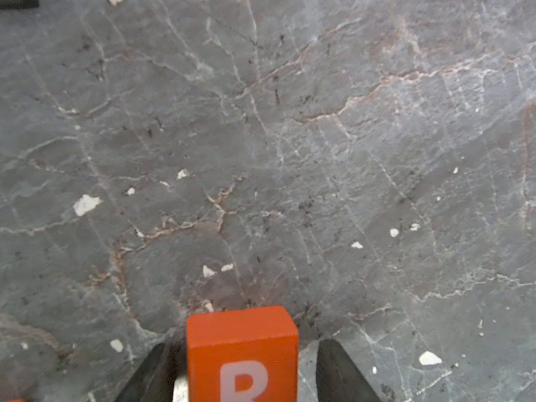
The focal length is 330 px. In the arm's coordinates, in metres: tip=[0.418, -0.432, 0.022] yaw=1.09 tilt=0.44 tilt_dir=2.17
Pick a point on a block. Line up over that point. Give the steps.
Block: at (241, 344)
Where the gripper would land: (245, 364)
Error right in the picture ~ -0.004 m
Error up in the picture ~ 0.012 m
Picture right, in the arm's axes = (cos(yaw), sin(yaw)) = (cos(1.09), sin(1.09)) = (0.462, 0.887)
Picture up, in the arm's axes = (-sin(yaw), cos(yaw)) = (-0.887, 0.462)
Move = error right * picture right + error up * picture up = -0.004 * (0.462, 0.887) + 0.012 * (-0.887, 0.462) = (-0.012, 0.002) m
Target = tip + move = (0.418, -0.432) + (-0.012, 0.002) = (0.406, -0.430) m
Distance to move = sqrt((-0.012)**2 + 0.002**2) = 0.012 m
Already lined up (within 0.02 m)? 0.012 < 0.02, so yes
